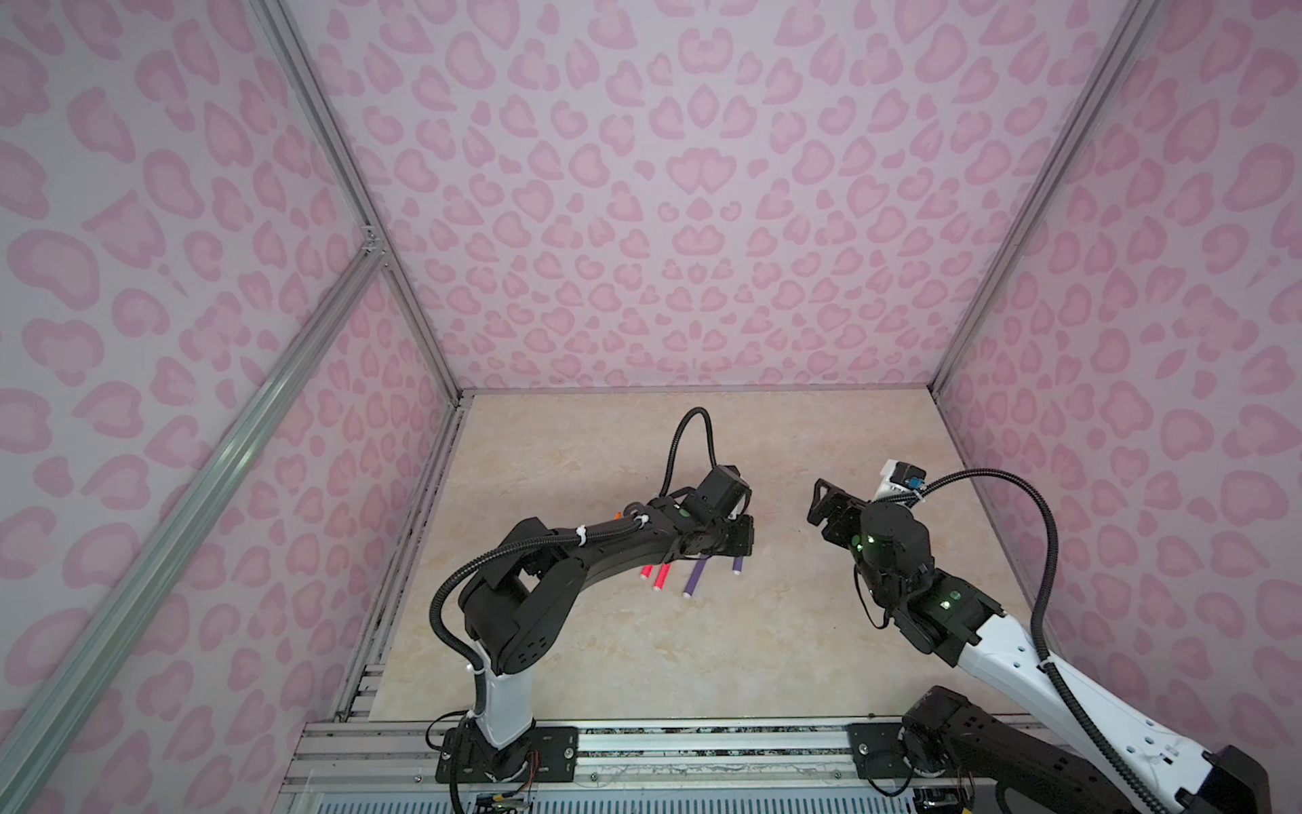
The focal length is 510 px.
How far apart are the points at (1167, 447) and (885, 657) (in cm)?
50.8
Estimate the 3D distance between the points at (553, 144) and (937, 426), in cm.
98.8
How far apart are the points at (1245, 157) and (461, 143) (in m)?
1.074
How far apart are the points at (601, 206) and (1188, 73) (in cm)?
84.4
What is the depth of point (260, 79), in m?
0.696
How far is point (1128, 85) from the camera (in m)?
0.745
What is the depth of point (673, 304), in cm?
108.7
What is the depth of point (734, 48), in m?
0.761
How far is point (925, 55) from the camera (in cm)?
76.1
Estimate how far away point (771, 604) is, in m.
0.898
